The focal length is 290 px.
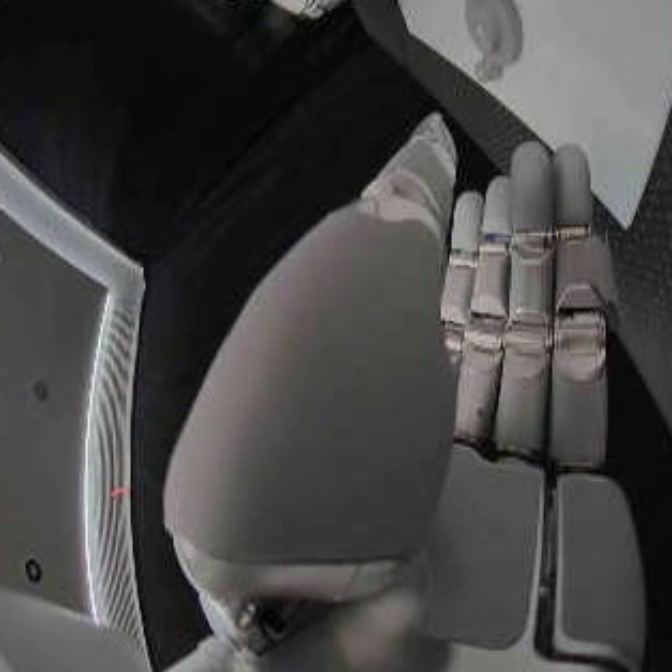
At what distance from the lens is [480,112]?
11.08 inches

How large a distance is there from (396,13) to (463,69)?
0.185 metres

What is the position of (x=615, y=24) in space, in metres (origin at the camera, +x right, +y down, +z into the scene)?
(0.131, -0.115, 0.055)

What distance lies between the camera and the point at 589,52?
0.081 metres

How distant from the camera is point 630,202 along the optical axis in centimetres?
11.2

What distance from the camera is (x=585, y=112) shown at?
4.43 inches

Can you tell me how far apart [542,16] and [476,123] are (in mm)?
242

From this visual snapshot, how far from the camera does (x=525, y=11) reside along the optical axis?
0.106m

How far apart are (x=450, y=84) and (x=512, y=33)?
230 mm

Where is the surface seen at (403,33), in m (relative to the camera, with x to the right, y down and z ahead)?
(0.098, -0.401, 0.353)

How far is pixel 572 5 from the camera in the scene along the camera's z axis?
7.1 centimetres

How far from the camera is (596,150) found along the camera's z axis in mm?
122

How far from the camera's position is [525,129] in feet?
0.665

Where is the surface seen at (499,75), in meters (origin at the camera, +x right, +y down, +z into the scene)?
(0.141, -0.182, 0.178)

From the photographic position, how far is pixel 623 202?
0.390 feet
